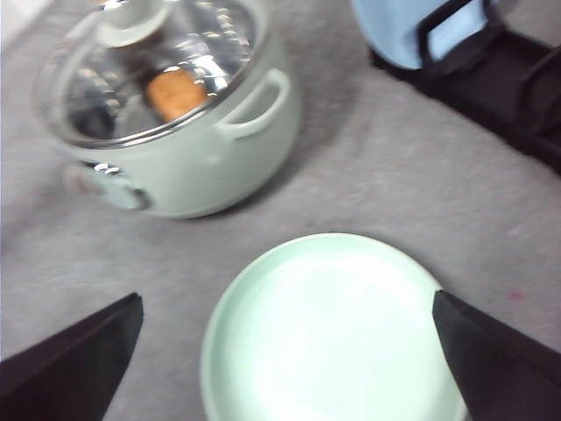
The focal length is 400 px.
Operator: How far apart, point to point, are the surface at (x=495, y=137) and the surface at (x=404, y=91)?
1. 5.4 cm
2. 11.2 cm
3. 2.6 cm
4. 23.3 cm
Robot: 2. 11.2 cm
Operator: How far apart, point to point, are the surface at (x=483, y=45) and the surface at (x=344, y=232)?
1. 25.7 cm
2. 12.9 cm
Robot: 1. 25.7 cm
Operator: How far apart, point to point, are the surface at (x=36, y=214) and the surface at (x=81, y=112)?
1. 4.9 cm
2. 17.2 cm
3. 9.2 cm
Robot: 2. 17.2 cm
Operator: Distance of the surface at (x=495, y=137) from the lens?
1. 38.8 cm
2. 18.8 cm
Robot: 1. 38.8 cm
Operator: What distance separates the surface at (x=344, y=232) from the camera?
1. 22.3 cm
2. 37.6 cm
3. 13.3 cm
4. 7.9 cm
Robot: 2. 37.6 cm
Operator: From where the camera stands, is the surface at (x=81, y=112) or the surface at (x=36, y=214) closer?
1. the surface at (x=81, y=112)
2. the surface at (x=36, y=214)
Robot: 1. the surface at (x=81, y=112)
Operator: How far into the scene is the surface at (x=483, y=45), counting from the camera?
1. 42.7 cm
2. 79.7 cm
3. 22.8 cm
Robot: 1. 42.7 cm
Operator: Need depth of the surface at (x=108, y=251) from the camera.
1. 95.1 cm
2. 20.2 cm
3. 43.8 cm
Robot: 3. 43.8 cm
